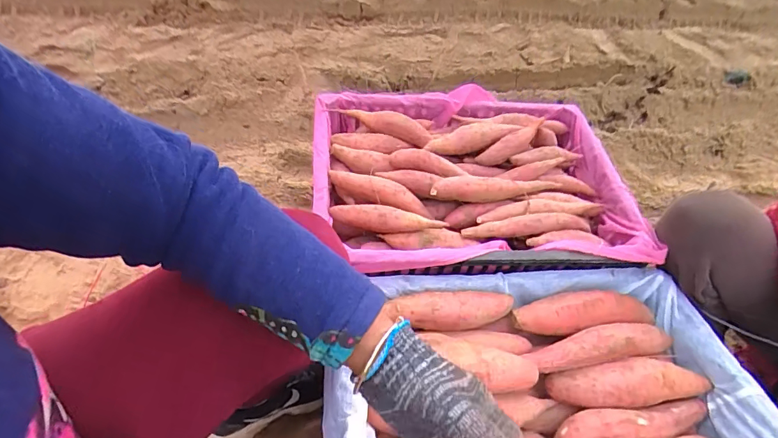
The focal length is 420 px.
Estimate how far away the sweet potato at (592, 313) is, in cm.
60.2
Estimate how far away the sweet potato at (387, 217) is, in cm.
61.1
